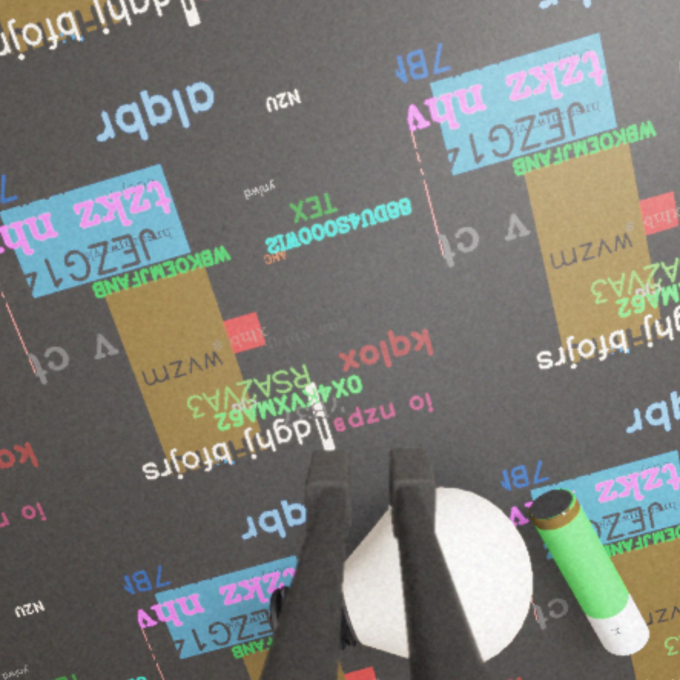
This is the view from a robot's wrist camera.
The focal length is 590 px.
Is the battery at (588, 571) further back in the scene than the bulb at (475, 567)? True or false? True
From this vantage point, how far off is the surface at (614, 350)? 21.1 centimeters
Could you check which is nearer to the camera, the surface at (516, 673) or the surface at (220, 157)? The surface at (220, 157)
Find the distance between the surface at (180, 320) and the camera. 21.2 centimeters
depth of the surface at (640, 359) 21.1 centimeters
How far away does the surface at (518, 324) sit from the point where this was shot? 21.0 centimeters
